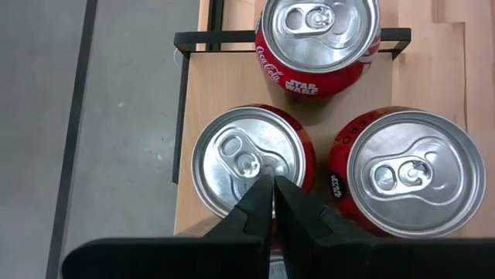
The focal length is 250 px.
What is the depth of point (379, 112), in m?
0.115
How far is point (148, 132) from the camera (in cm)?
132.2
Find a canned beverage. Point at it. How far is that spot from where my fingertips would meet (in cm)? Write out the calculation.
Where the fingertips would meet: pixel (272, 185), depth ≈ 11.0 cm
Canned beverage: pixel (317, 41), depth ≈ 11.5 cm
Ahead = object depth - fingertip depth = 11.5 - 11.0 = 0.5 cm
Right of the fingertips ≈ 2.1 cm
Down from the fingertips ≈ -6.5 cm
Distance = sqrt(ahead^2 + right^2 + down^2) = sqrt(0.5^2 + 2.1^2 + (-6.5)^2) = 6.8 cm
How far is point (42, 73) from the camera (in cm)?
148.8
